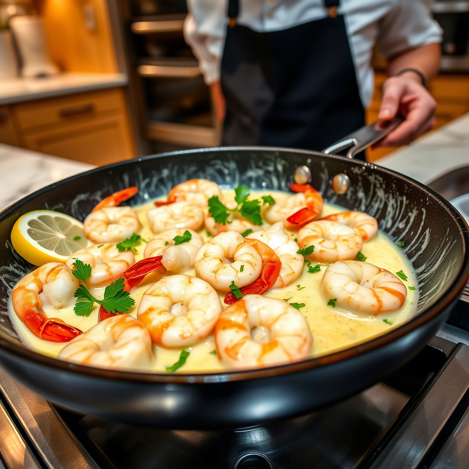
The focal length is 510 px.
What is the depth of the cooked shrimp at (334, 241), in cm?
38.3
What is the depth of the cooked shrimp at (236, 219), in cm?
42.5
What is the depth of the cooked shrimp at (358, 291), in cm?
33.0
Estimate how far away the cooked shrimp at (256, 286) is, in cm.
35.1
